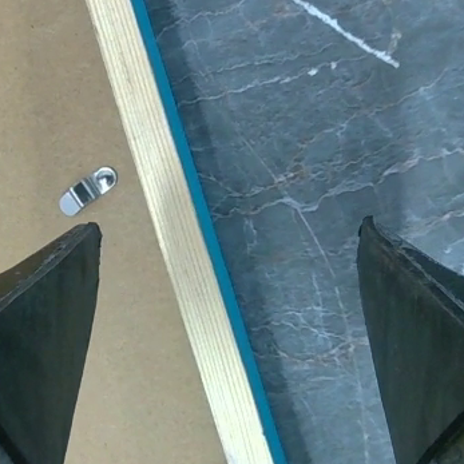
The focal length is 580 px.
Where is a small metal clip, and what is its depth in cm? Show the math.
Position in the image: (92, 187)
Endpoints: (61, 209), (114, 171)
Size in the image = √((114 − 61)² + (209 − 171)²) = 65 px
Actual size ≈ 2.2 cm
Depth = focal length × actual size / size in the image = 580 × 2.2 / 65 = 19.6 cm
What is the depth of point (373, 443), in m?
0.196
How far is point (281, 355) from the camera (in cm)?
20.0
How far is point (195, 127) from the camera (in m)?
0.201
